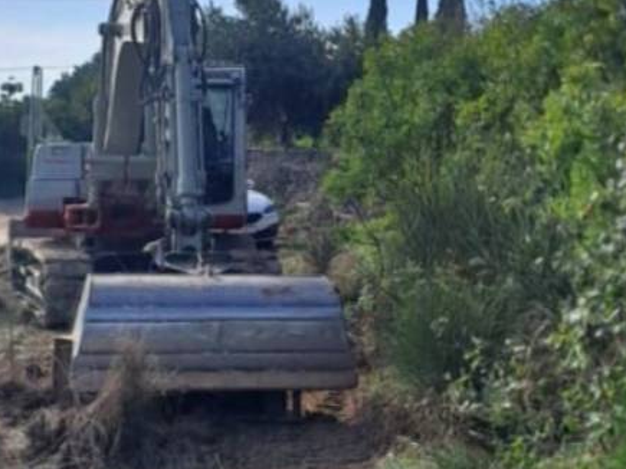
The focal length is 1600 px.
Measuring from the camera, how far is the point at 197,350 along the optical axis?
38.1ft

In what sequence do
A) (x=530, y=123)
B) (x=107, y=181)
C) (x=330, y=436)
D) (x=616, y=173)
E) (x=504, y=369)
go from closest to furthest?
(x=616, y=173), (x=504, y=369), (x=530, y=123), (x=330, y=436), (x=107, y=181)

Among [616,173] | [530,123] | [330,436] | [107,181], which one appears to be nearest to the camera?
[616,173]

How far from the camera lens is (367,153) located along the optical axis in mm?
15393

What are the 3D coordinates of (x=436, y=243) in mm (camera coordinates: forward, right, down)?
(12099, 922, 70)

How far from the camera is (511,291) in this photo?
31.7 ft

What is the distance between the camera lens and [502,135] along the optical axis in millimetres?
11342

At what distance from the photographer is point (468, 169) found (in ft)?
39.8

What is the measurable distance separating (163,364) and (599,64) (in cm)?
448

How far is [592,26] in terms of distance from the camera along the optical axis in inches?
367

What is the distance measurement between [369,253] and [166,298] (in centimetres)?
295

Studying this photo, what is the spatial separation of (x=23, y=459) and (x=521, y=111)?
402 cm

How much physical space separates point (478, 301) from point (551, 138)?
7.90 feet

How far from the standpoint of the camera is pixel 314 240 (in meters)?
19.1

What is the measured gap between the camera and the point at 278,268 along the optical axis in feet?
50.2

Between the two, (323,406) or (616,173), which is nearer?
(616,173)

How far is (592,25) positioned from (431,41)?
683 centimetres

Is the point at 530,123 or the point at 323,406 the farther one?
the point at 323,406

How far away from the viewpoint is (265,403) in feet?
39.4

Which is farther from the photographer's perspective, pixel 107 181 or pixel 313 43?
pixel 313 43

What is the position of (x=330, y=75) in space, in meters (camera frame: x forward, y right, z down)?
(38.65, 0.41, -3.82)

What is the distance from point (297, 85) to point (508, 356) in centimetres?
3061

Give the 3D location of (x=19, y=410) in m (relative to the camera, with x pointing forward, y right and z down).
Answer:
(12.00, -2.22, 1.33)
